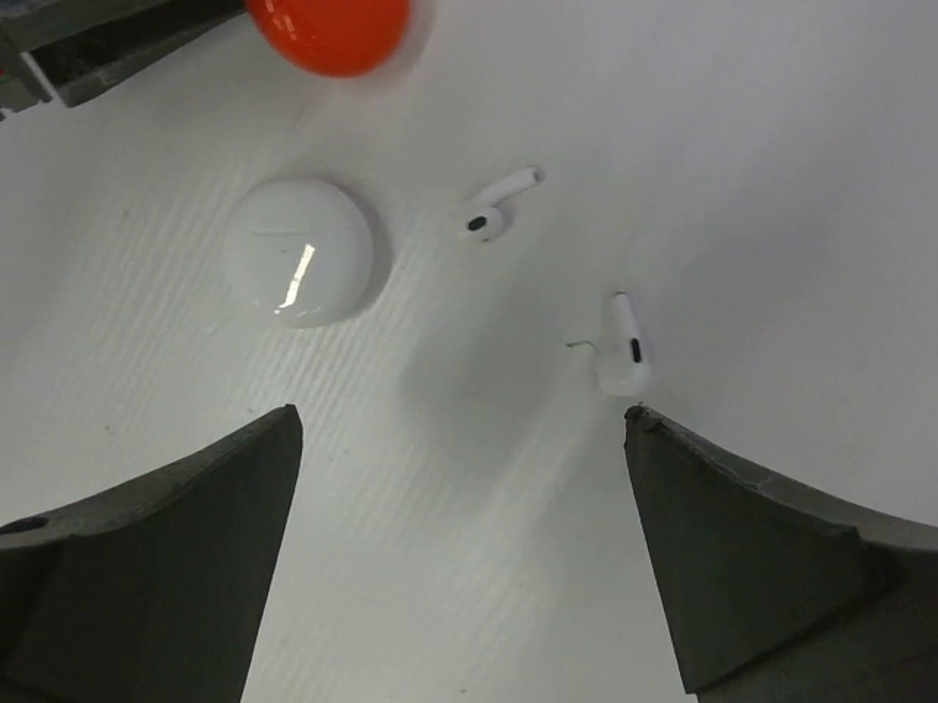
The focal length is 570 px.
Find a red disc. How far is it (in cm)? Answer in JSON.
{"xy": [333, 37], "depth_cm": 16.3}
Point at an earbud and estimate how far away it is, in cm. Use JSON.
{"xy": [484, 220], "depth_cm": 17.5}
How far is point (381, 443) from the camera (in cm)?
20.3
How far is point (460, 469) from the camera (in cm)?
20.1
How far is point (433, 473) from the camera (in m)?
0.202
